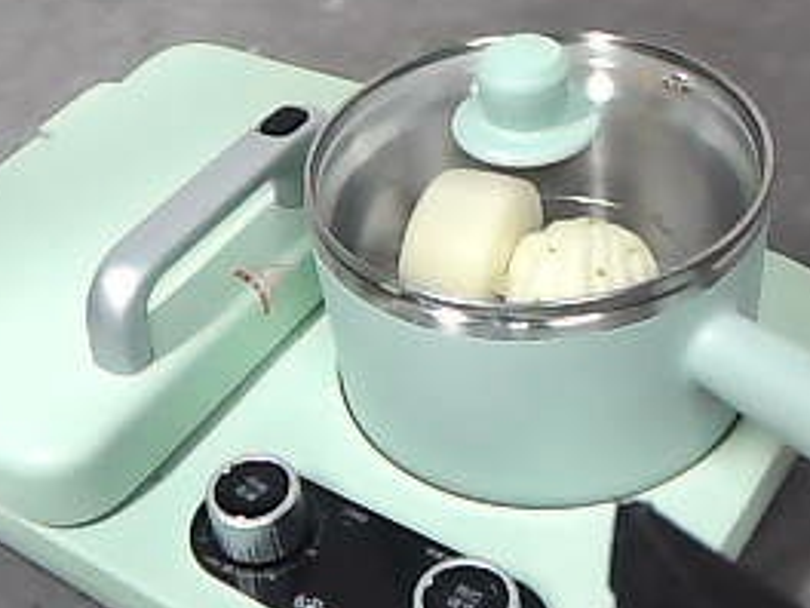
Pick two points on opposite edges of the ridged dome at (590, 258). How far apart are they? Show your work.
Physical size ≈ 4.7 cm
Edges: (511, 266), (651, 253)
Size in pixels = sqrt((651 - 511)^2 + (266 - 253)^2) = 141 px
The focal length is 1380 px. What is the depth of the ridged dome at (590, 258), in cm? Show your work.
Distance from the camera = focal length * physical size / size in pixels = 1380 * 4.7 / 141 = 46.0 cm
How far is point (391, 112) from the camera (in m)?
0.513
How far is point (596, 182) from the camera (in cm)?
49.9
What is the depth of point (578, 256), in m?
0.469
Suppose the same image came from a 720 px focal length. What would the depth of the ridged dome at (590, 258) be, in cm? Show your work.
Distance from the camera = focal length * physical size / size in pixels = 720 * 4.7 / 141 = 24.0 cm
